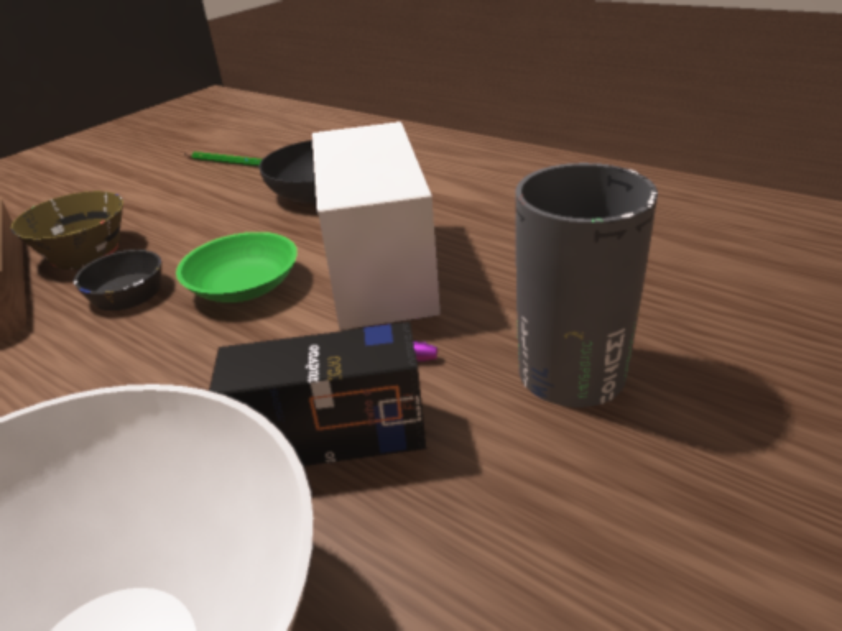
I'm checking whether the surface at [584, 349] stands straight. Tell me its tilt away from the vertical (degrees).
2 degrees
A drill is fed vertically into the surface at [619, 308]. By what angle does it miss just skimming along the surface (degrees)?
2 degrees
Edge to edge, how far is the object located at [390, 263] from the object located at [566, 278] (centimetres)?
5.9 cm
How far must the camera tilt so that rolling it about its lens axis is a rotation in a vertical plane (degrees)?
35 degrees
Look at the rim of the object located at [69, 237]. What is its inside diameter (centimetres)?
7.4 cm
